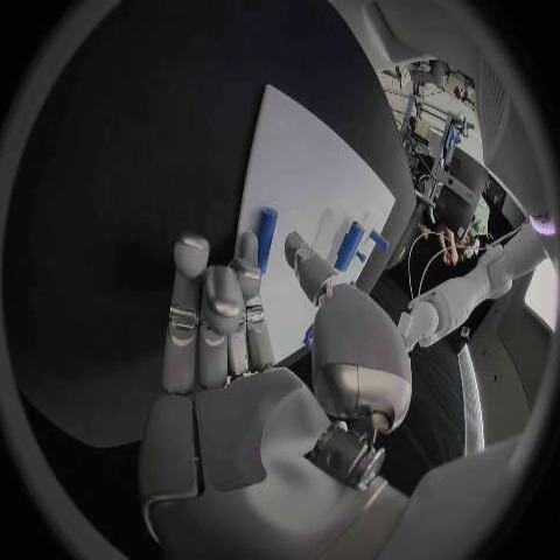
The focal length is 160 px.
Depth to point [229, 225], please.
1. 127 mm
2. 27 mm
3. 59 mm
1
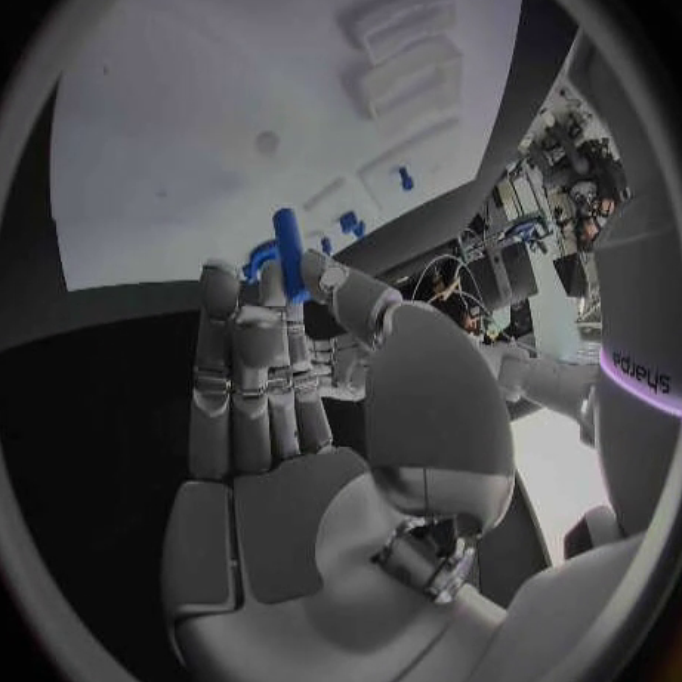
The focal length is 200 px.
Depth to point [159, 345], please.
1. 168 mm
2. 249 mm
2
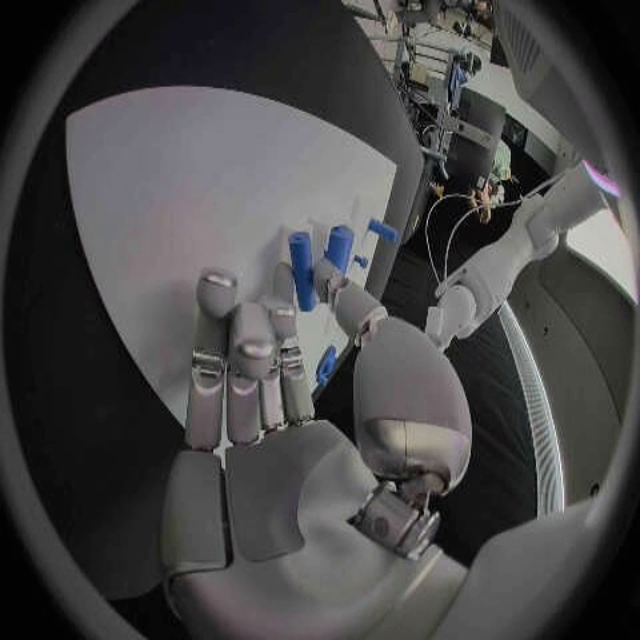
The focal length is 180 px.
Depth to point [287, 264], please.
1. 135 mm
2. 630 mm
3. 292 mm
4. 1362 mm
1
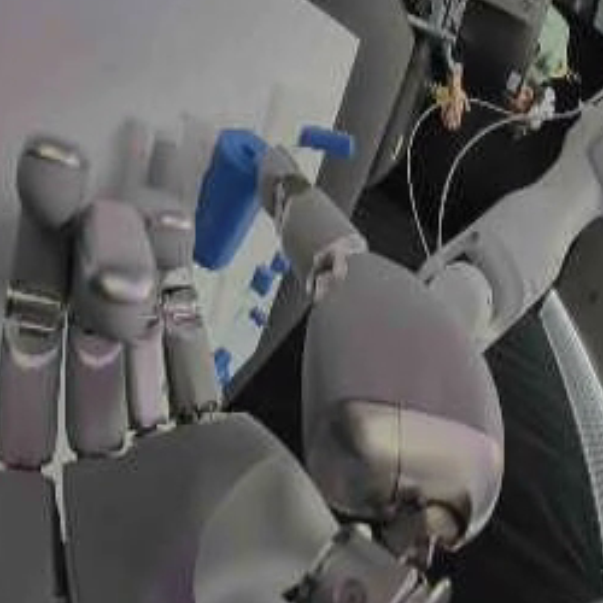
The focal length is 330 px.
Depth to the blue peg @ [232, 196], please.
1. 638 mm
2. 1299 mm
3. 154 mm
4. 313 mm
3
